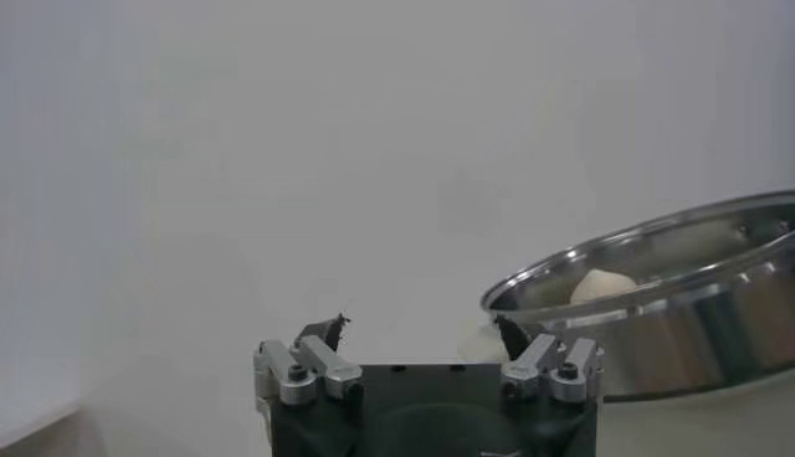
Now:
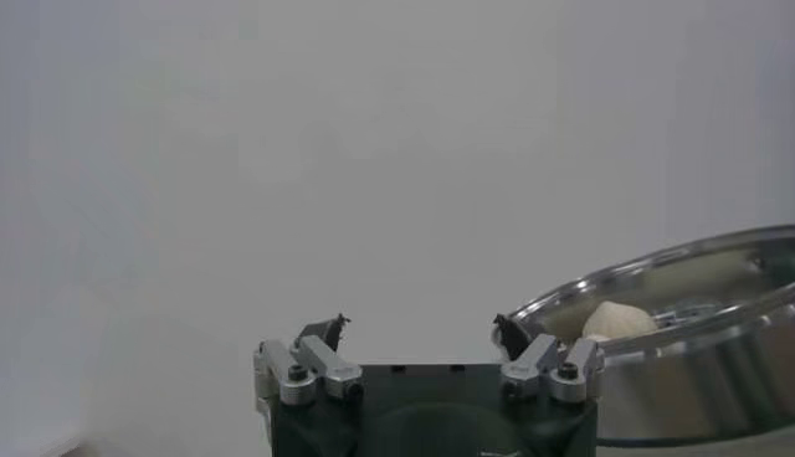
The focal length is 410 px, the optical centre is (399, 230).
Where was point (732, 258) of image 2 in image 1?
[717, 227]
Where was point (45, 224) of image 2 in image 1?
[34, 193]
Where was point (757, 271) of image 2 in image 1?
[742, 239]
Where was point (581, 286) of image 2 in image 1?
[572, 255]
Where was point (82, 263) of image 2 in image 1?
[74, 234]
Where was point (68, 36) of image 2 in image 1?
out of view
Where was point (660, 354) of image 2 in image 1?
[641, 312]
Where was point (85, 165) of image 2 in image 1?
[73, 134]
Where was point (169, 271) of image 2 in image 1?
[162, 241]
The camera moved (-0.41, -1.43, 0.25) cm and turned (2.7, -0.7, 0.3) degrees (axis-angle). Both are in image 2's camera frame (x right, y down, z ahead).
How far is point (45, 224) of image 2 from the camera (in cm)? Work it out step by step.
In image 1: (34, 193)
Lens distortion: small
With the camera's turn undone = (34, 193) rotated by (-2.7, 0.7, -0.3) degrees = (44, 215)
Parallax in y = 215 - 224 = -9 px, too small to triangulate
Depth ≈ 66.7 cm
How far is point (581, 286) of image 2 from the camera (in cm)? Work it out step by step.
In image 1: (572, 255)
Lens distortion: small
With the camera's turn undone = (572, 255) rotated by (-2.7, 0.7, -0.3) degrees = (579, 274)
Parallax in y = 274 - 286 = -12 px
Pixels from centre = 274 - 230 = 44 px
Depth = (focal length · move down - pixels from centre · move ahead) / parallax = (410 · (-1.43) - 44 · 0.25) / (-12) = (-586.3 - 11) / (-12) = -597.3 / (-12) = 49.8 cm
